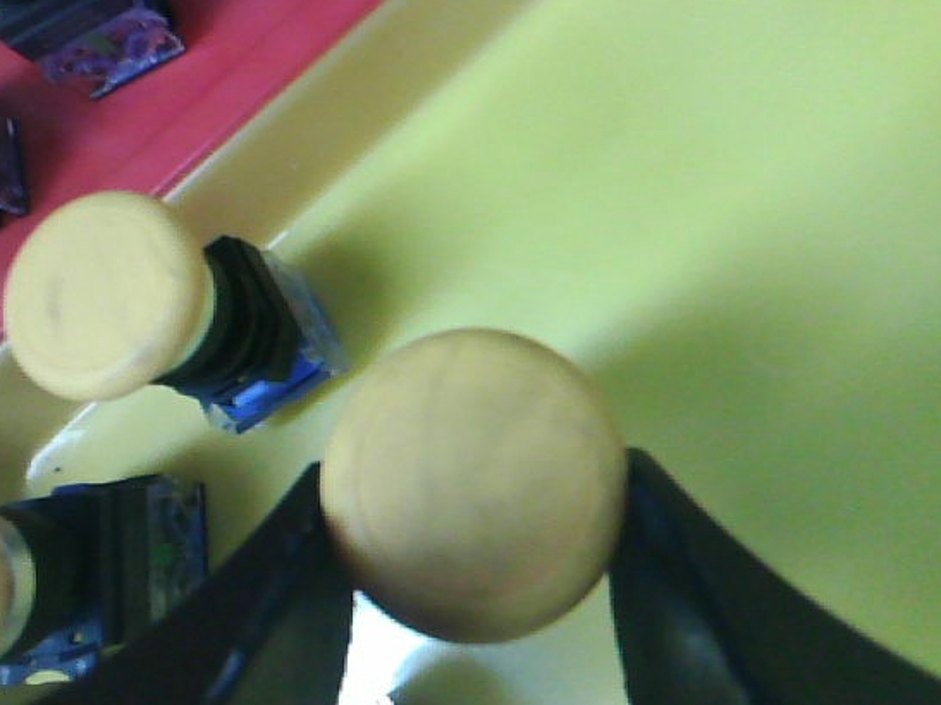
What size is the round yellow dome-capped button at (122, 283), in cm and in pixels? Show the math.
True span ≈ 3.8 cm
Opposite edges: (13, 356), (191, 238)
Span in the image = sqrt((191 - 13)^2 + (356 - 238)^2) = 214 px
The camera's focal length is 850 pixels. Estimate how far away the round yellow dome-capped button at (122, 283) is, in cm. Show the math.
Depth = focal length * true span / span in the image = 850 * 3.8 / 214 = 15.1 cm
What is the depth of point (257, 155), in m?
0.211
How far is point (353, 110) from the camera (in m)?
0.218
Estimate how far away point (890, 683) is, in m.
0.065
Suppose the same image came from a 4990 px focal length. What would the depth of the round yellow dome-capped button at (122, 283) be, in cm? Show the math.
Depth = focal length * true span / span in the image = 4990 * 3.8 / 214 = 88.6 cm
